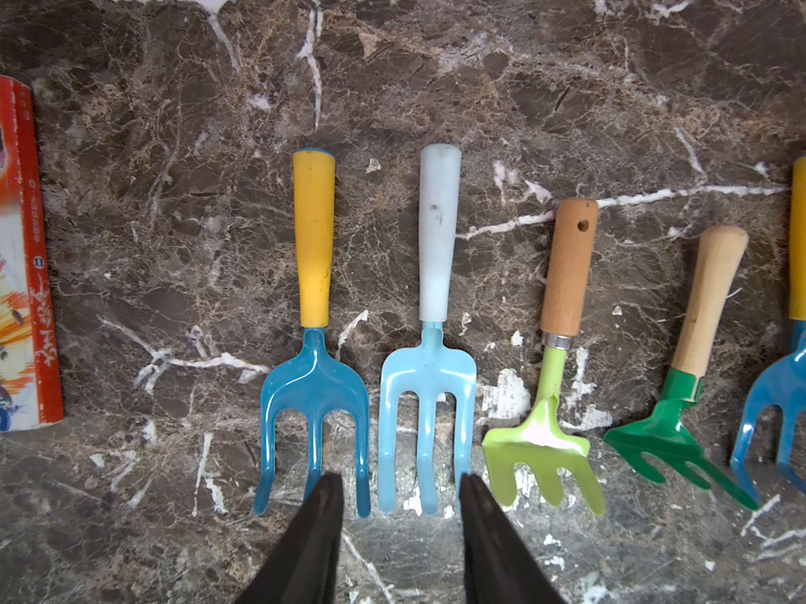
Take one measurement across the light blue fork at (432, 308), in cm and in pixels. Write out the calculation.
Physical span ≈ 21.2 cm
Edge pixels: (421, 502), (443, 144)
Apparent span = √((443 - 421)² + (502 - 144)²) = 359 px
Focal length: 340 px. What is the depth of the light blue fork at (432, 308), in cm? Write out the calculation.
Depth = focal length × physical span / apparent span = 340 × 21.2 / 359 = 20.1 cm
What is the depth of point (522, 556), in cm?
6.5
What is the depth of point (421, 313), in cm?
21.4
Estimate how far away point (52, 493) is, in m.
0.228
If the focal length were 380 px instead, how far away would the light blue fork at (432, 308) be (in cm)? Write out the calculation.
Depth = focal length × physical span / apparent span = 380 × 21.2 / 359 = 22.4 cm
